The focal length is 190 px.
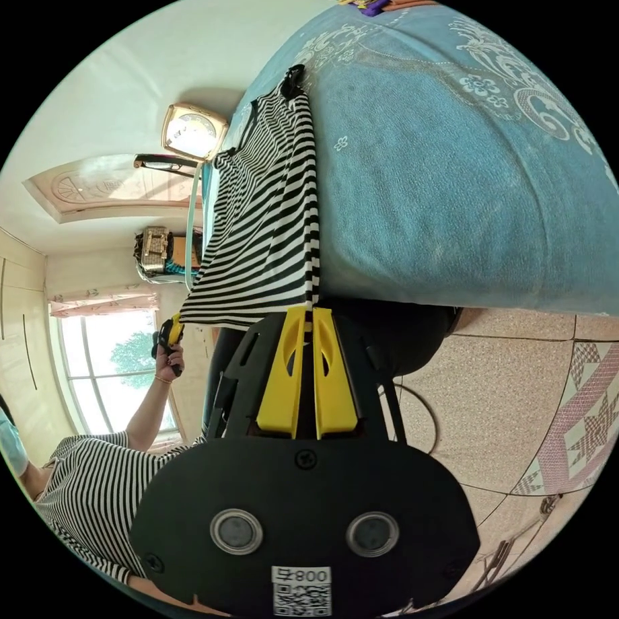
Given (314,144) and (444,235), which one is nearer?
(444,235)

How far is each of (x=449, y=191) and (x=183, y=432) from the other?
4384mm

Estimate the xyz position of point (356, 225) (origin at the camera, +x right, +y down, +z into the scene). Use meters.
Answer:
(0.047, -0.085, 0.176)

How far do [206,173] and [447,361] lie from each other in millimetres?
1686

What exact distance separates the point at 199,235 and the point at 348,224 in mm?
2790

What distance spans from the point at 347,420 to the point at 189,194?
237.7 cm

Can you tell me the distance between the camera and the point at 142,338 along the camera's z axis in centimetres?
256.2

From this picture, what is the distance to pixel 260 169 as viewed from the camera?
37.4 cm

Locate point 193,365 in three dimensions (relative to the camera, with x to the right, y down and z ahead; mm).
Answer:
(-2187, 1032, 3060)

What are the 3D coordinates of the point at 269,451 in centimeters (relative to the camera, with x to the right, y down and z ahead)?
(-1.2, 4.1, 4.5)

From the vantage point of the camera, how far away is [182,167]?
1.04m

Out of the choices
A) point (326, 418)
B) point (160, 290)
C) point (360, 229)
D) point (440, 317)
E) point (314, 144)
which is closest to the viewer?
point (326, 418)

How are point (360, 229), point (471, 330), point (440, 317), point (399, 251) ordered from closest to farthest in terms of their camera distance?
point (399, 251) → point (360, 229) → point (440, 317) → point (471, 330)

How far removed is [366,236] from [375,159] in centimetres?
8.8

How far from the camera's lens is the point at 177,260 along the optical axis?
218.2cm

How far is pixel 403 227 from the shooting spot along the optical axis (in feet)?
0.45

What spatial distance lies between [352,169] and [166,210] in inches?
100.89

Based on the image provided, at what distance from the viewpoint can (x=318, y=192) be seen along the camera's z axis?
8.83 inches

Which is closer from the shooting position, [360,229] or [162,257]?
[360,229]

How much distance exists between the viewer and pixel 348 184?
183 mm

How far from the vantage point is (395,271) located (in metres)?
0.16

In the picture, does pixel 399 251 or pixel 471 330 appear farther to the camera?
pixel 471 330

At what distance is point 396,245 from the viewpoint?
146 millimetres
